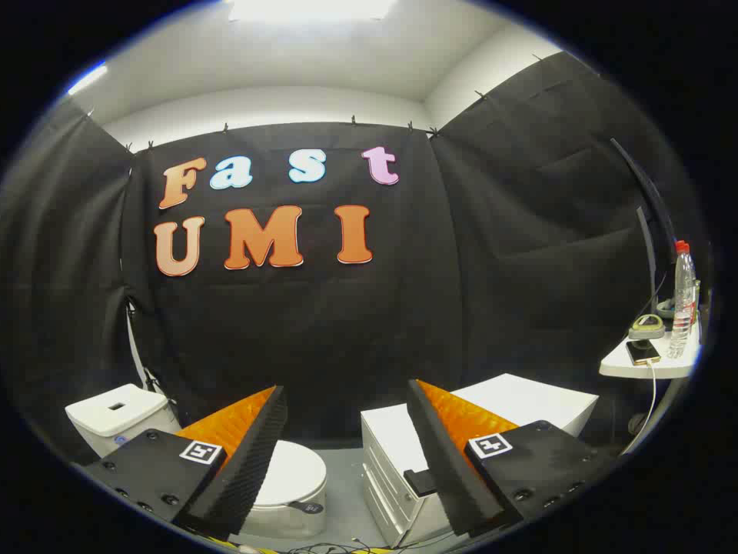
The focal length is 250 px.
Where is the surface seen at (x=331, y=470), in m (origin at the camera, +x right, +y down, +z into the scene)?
(-0.170, 1.197, 0.962)

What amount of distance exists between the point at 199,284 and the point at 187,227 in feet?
1.145

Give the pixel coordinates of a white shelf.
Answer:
(646, 368)

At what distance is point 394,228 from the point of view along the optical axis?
4.044ft

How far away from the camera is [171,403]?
100.2cm

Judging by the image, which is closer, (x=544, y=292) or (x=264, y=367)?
(x=544, y=292)

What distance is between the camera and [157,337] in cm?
101.5

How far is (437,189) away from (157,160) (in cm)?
173.5

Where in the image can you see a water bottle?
(683, 300)

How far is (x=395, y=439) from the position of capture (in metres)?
0.427

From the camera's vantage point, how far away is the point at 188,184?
1033mm

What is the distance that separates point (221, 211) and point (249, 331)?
0.693m

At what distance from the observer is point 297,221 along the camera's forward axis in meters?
1.136

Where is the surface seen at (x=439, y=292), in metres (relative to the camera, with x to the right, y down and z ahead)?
(0.355, 0.084, 1.232)

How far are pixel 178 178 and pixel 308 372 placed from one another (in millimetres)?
1421

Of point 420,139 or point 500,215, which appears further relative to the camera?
point 420,139

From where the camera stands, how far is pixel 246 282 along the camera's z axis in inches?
42.12

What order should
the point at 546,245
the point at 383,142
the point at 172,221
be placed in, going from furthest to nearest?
the point at 383,142, the point at 172,221, the point at 546,245

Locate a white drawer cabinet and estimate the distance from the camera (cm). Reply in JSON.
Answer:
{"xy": [390, 469], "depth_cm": 34.9}

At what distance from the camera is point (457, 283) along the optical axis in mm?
1246
